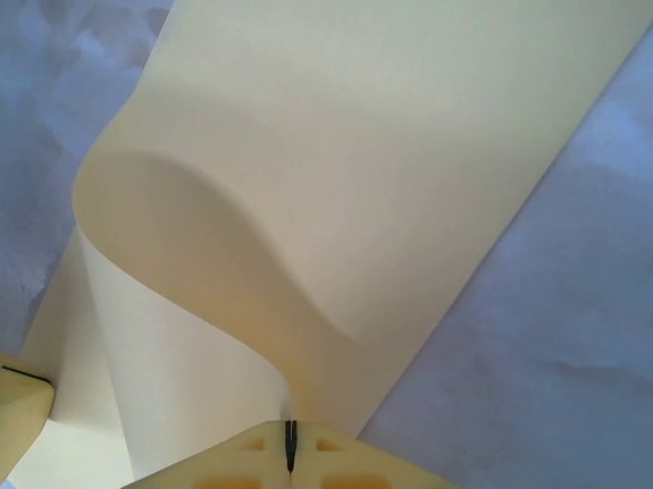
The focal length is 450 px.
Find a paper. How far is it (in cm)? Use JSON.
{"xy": [310, 169], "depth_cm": 10.3}
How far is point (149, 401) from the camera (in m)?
0.121
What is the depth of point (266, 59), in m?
0.104
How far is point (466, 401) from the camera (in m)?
0.096
